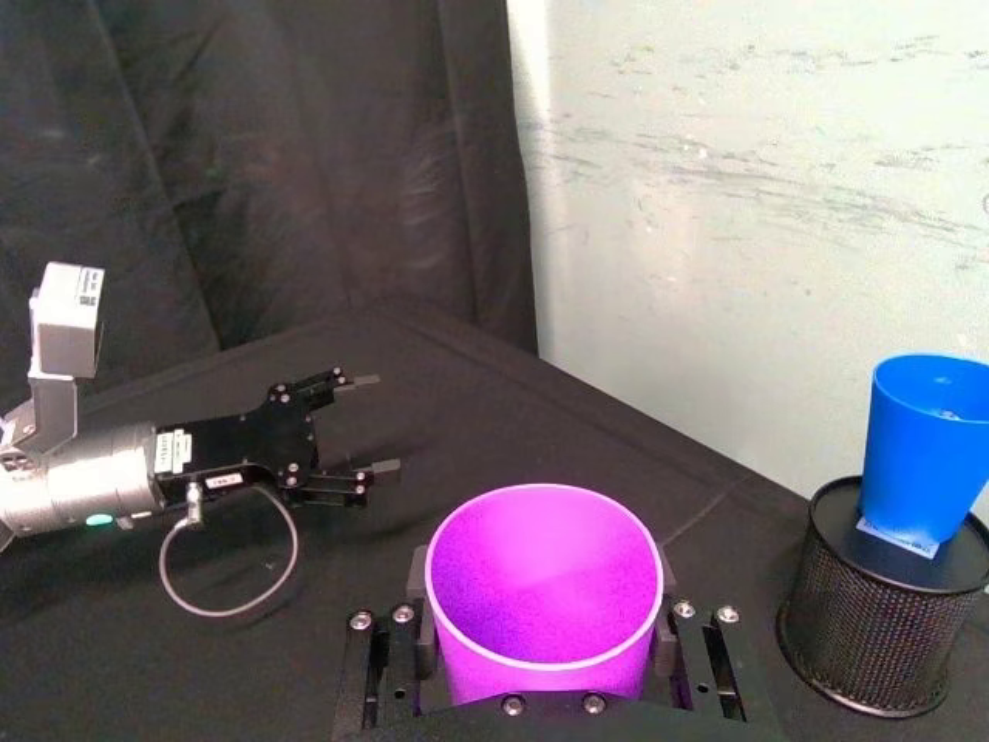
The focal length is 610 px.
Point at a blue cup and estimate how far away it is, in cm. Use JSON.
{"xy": [926, 449], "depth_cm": 27.4}
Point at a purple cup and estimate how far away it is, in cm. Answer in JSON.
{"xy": [541, 594], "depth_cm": 16.9}
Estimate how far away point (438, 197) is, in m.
0.88
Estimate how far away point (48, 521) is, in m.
0.36
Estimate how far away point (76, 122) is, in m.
0.64
